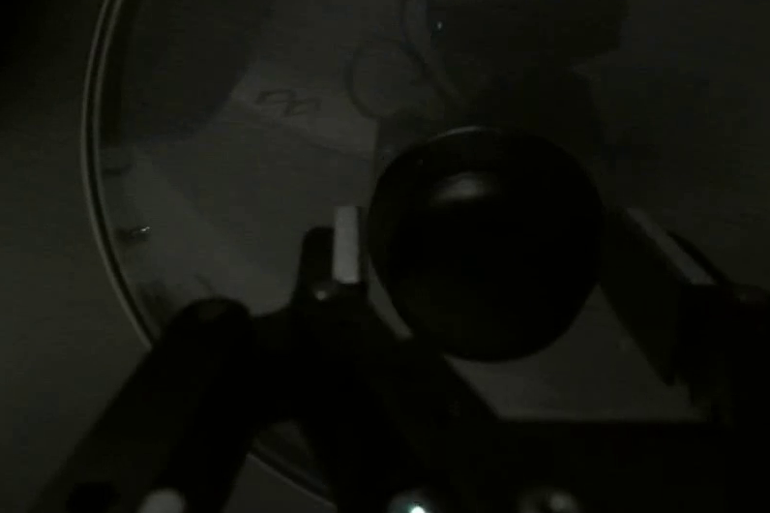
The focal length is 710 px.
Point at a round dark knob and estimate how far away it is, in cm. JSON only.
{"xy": [484, 244], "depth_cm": 15.8}
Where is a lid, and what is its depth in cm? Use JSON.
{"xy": [710, 128], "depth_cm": 19.5}
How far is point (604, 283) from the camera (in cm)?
17.4
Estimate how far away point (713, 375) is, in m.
0.110
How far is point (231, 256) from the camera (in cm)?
23.7
